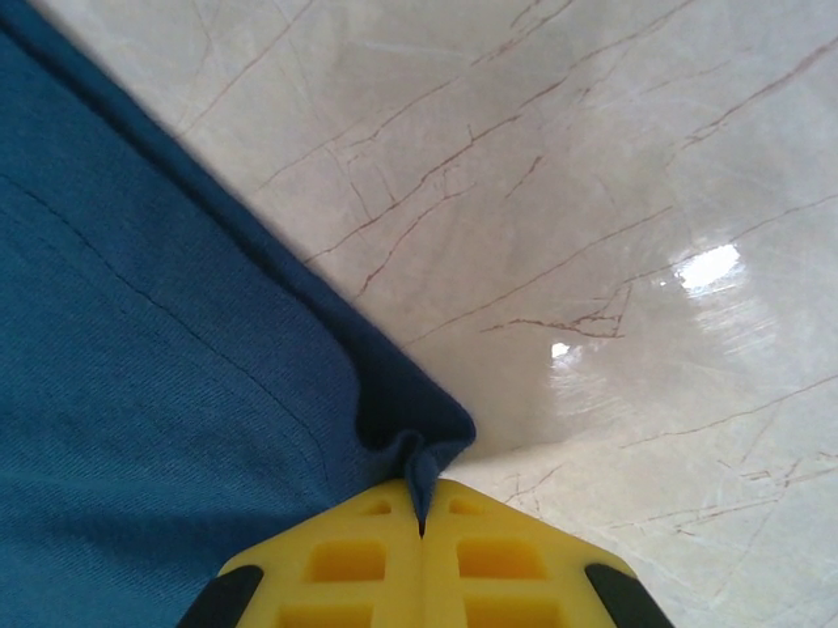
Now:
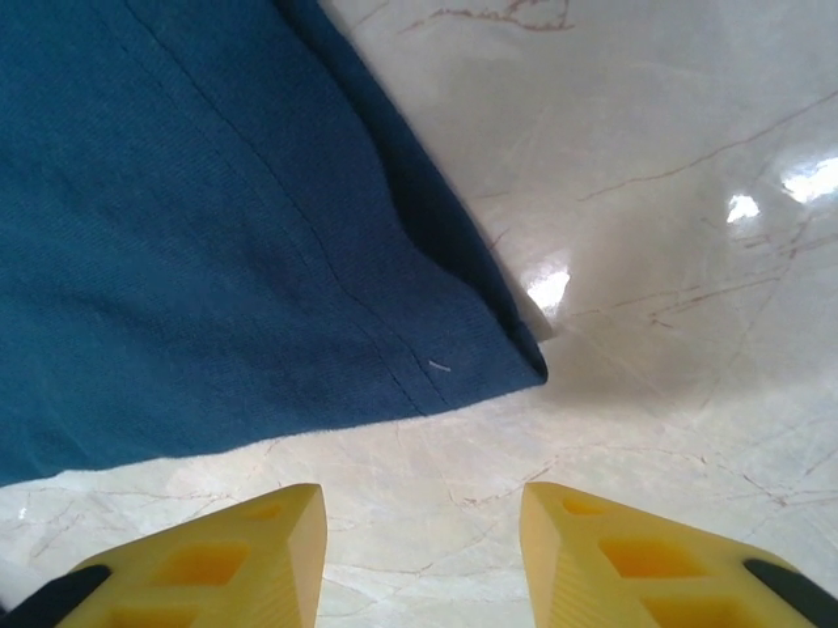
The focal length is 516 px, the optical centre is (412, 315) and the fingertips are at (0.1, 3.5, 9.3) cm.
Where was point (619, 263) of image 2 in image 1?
[652, 490]
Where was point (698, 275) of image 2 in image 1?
[715, 498]
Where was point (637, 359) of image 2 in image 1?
[664, 558]
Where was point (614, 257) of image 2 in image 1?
[648, 486]
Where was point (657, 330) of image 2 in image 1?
[682, 537]
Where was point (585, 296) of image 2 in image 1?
[623, 513]
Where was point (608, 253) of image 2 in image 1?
[642, 483]
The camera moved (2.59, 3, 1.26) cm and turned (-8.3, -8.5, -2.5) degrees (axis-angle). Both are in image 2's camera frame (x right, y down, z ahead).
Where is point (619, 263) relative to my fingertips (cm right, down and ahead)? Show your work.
In image 1: (652, 490)
Lens distortion: small
Without the rotation = (652, 490) rotated by (8.3, 8.5, 2.5) degrees = (733, 433)
Parallax in y = 433 - 263 = 170 px
Pixels from centre = 433 - 315 = 118 px
Depth = (focal length * move down - pixels from centre * move ahead) / parallax = (516 * 3 - 118 * 1.26) / 170 = (1548 - 148.68) / 170 = 1399.32 / 170 = 8.2 cm
Right of the camera = (x - centre x) * depth / focal length = (619 - 412) * 8.2 / 516 = 3.3 cm
Down from the camera = (y - centre y) * depth / focal length = (263 - 315) * 8.2 / 516 = -0.8 cm
Offset = (right, down, depth) - fingertips = (3.3, -0.8, 8.2) - (0.1, 3.5, 9.3) = (3.2, -4.3, -1.1) cm
Between the fingers? no
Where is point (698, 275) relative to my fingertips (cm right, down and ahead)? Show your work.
In image 1: (715, 498)
Lens distortion: small
Without the rotation = (715, 498) rotated by (8.3, 8.5, 2.5) degrees = (804, 447)
Parallax in y = 447 - 275 = 172 px
Pixels from centre = 447 - 315 = 132 px
Depth = (focal length * move down - pixels from centre * move ahead) / parallax = (516 * 3 - 132 * 1.26) / 172 = (1548 - 166.32) / 172 = 1381.68 / 172 = 8.0 cm
Right of the camera = (x - centre x) * depth / focal length = (698 - 412) * 8.0 / 516 = 4.4 cm
Down from the camera = (y - centre y) * depth / focal length = (275 - 315) * 8.0 / 516 = -0.6 cm
Offset = (right, down, depth) - fingertips = (4.4, -0.6, 8.0) - (0.1, 3.5, 9.3) = (4.3, -4.1, -1.3) cm
Between the fingers? no
